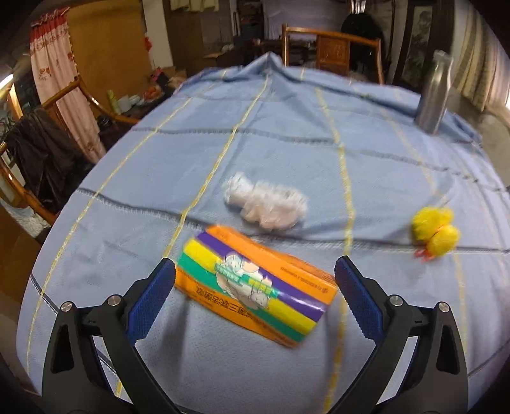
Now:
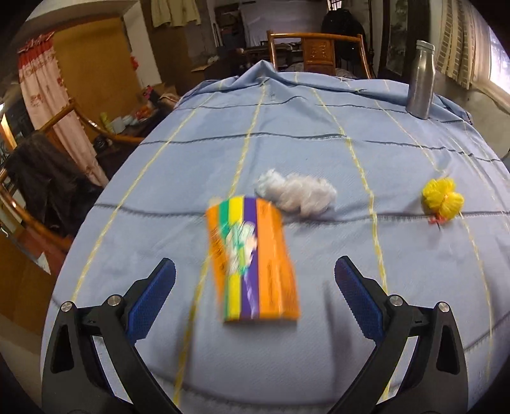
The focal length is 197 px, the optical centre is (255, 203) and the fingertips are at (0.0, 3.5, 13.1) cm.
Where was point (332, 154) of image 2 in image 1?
[319, 162]
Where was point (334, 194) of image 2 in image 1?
[302, 210]
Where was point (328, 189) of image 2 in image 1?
[296, 204]
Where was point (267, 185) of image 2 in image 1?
[231, 191]
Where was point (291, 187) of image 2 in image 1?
[254, 197]
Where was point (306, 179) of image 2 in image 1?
[273, 189]
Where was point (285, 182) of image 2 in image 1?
[251, 190]
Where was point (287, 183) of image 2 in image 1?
[252, 192]
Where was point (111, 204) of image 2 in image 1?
[91, 190]
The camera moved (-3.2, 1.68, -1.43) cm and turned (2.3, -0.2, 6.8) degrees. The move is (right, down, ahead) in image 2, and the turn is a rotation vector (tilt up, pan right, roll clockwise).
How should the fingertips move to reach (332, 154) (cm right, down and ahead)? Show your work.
Match in image 1: (319, 162)
Lens distortion: too large to triangulate
Depth by eye ≈ 25.0 cm
Right of the camera ≈ 10.6 cm
Down from the camera ≈ -6.8 cm
Offset = (right, down, depth) − fingertips = (10.6, -6.8, 25.0) − (0.0, 3.5, 13.1) = (10.6, -10.3, 11.9) cm
Between the fingers? no
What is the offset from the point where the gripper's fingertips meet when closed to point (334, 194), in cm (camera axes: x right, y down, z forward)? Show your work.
Match in image 1: (302, 210)
Lens distortion: too large to triangulate
Depth by eye ≈ 16.9 cm
Right of the camera ≈ 7.2 cm
Down from the camera ≈ -0.9 cm
Offset = (right, down, depth) − fingertips = (7.2, -0.9, 16.9) − (0.0, 3.5, 13.1) = (7.2, -4.4, 3.8) cm
Between the fingers? no
